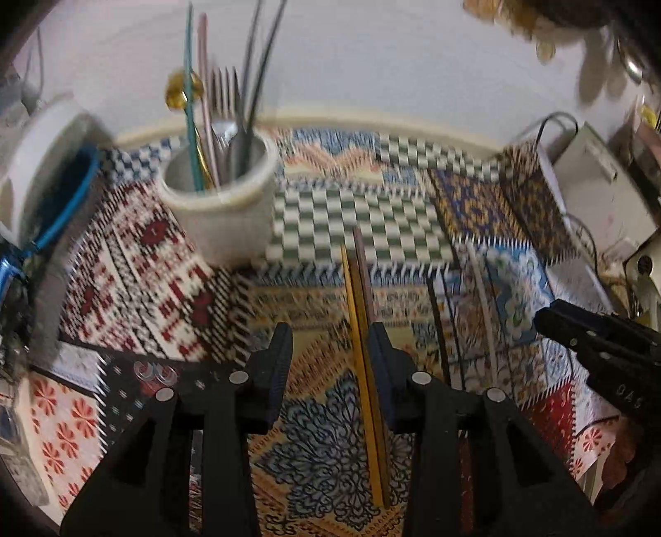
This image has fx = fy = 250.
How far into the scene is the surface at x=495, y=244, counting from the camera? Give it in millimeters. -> ~278 mm
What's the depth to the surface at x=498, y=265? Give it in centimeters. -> ~25.9 cm
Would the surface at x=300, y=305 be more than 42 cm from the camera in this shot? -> No
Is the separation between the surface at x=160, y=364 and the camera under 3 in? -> No
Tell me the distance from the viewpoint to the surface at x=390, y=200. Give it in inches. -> ~11.1 in
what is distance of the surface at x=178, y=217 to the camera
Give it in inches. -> ~5.9 in
